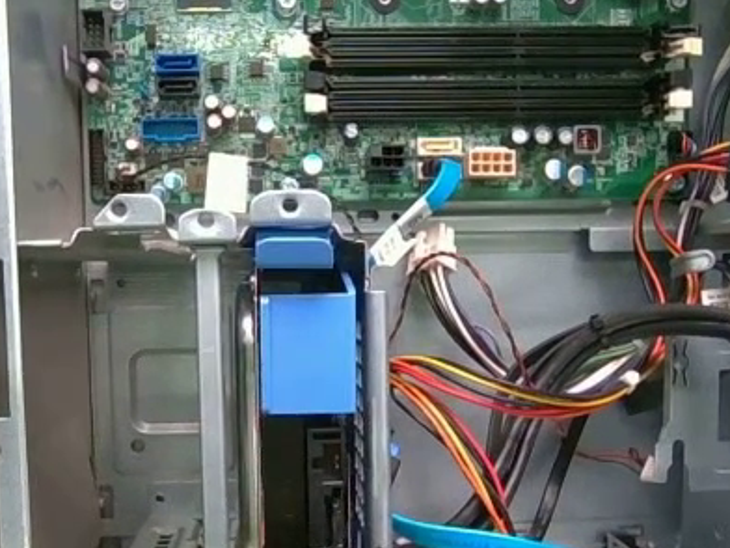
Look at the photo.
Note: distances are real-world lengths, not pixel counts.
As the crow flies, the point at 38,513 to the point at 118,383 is 0.098 m.
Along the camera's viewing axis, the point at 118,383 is 0.304 m out.
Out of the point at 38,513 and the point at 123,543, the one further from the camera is the point at 123,543.
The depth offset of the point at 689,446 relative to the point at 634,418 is -0.059 m.
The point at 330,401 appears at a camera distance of 0.159 m.
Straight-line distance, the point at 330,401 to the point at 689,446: 0.174 m.
